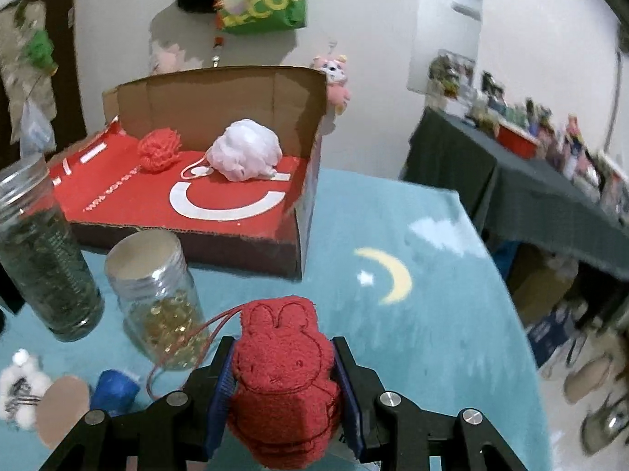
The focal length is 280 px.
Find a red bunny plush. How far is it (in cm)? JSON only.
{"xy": [284, 403], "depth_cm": 8.1}
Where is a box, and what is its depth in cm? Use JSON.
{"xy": [251, 225], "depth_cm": 26.6}
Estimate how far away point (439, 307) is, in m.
0.20
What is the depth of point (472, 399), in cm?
14.2
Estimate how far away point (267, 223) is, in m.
0.27
